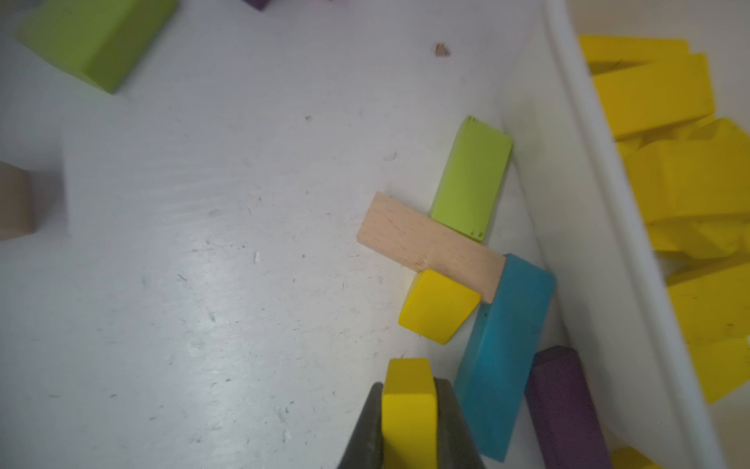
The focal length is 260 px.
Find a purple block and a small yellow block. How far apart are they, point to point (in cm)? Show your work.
Purple block: pixel (558, 398), depth ~ 12.5 cm
Small yellow block: pixel (438, 305), depth ~ 12.1 cm
Difference in the image plane ~ 7.2 cm
Depth difference = 12.5 - 12.1 = 0.4 cm
Straight-line distance = sqrt(difference in the image plane**2 + depth difference**2) = sqrt(7.2**2 + 0.4**2) = 7.2 cm
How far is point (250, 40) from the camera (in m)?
0.145
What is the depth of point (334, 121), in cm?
14.7
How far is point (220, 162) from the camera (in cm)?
13.4
